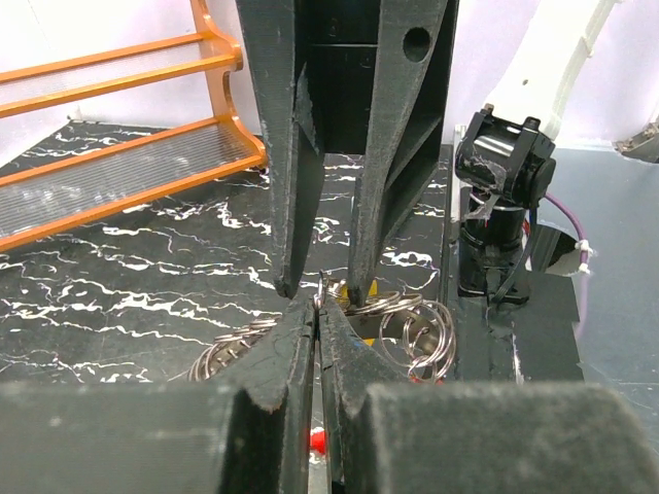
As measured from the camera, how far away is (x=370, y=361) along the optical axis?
0.284 ft

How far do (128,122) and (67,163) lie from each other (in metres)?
0.198

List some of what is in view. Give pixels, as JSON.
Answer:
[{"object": "keyring", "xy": [415, 331]}]

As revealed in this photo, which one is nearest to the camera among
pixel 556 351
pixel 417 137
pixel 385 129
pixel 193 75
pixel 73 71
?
pixel 385 129

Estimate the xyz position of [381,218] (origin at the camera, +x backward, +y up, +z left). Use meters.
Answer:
(-0.145, 0.009, -0.017)

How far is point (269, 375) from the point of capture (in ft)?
0.258

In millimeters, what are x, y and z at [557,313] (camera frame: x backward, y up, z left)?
(-436, -65, -224)

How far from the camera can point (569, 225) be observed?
543mm

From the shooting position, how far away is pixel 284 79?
13.7 centimetres

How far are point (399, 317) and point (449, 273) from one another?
0.089 meters

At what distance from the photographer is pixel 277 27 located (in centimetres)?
13.5

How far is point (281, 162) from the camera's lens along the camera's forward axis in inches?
5.56

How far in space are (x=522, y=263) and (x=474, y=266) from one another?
52 millimetres

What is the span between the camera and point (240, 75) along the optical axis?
75.6 centimetres

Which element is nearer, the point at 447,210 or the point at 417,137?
the point at 417,137

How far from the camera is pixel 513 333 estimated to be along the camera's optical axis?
1.373 feet

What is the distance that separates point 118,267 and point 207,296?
0.126 m
